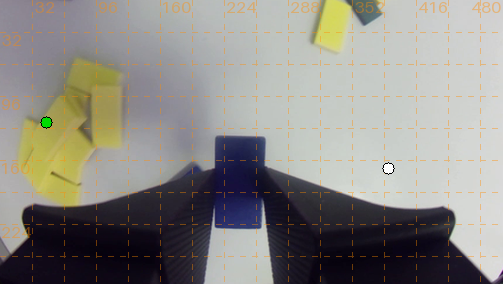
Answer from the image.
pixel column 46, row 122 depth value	13.9 centimetres
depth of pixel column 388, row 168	19.0 centimetres
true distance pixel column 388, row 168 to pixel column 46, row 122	25.0 centimetres
